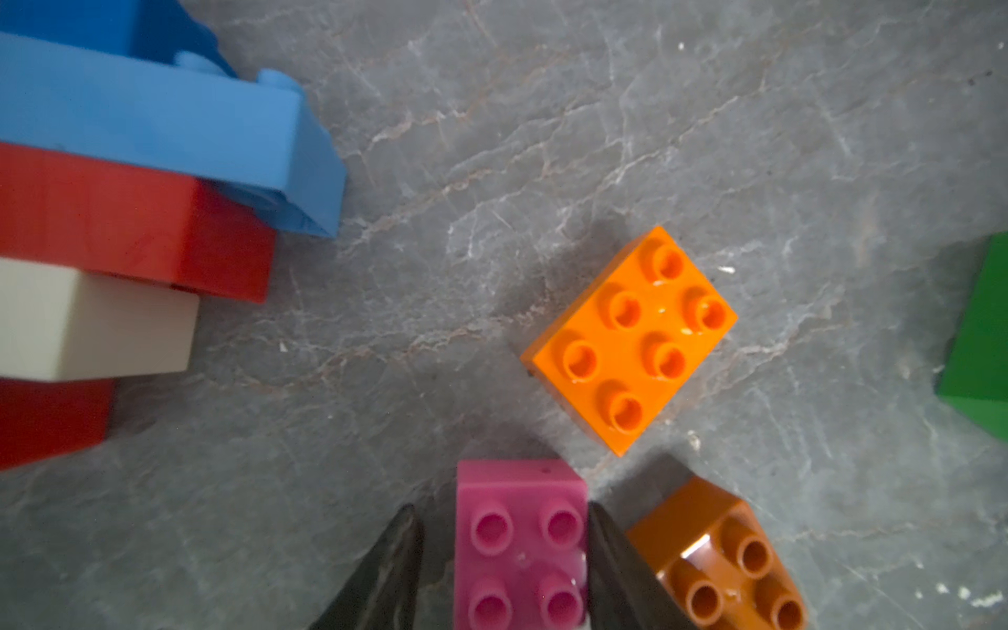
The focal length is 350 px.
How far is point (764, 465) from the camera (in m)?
0.112
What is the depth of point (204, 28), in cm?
8.6
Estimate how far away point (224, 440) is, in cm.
9.3
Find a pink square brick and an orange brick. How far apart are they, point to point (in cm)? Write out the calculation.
Pink square brick: at (523, 500), depth ≈ 8.4 cm
Orange brick: at (621, 350), depth ≈ 8.9 cm
Offset across the image ≈ 4.1 cm
Depth offset = 8.9 − 8.4 = 0.5 cm
Total distance = √(offset across the image² + depth offset²) = √(4.1² + 0.5²) = 4.1 cm
